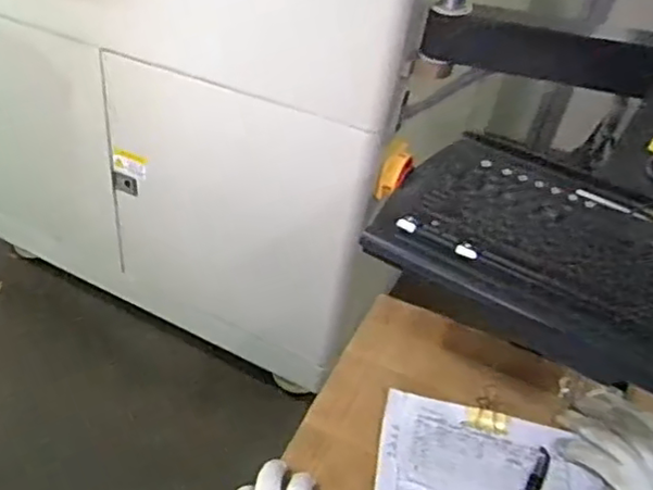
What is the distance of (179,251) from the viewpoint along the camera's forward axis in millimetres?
1301

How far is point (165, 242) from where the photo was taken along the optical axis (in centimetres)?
129.8

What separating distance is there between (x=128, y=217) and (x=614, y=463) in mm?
918

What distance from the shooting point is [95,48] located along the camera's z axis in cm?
108.4

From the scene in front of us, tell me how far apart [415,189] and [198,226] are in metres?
0.651

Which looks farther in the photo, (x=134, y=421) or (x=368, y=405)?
(x=134, y=421)

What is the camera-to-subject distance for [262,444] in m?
1.440

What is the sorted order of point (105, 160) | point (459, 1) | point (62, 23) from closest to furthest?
point (459, 1) → point (62, 23) → point (105, 160)

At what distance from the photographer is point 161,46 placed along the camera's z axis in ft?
3.364

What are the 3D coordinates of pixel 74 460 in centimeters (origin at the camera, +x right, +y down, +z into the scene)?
(-58.2, 49.9, 145.7)

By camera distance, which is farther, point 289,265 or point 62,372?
point 62,372

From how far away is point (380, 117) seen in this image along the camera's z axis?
971 millimetres

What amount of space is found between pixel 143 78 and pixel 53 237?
0.543 metres

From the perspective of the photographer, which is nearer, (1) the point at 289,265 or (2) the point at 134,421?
(1) the point at 289,265

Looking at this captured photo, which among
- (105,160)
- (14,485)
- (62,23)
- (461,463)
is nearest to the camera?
(461,463)

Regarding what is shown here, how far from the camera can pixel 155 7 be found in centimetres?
99.4

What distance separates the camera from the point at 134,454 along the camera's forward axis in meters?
1.484

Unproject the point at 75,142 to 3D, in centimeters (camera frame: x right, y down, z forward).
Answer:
(-47.8, -19.7, 123.2)

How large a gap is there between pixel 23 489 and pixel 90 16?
1043 millimetres

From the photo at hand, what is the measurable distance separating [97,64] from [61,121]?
0.576ft

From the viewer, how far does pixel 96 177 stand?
4.144 feet

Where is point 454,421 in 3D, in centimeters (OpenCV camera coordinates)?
(12.7, 18.4, 73.8)

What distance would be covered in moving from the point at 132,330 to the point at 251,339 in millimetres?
314
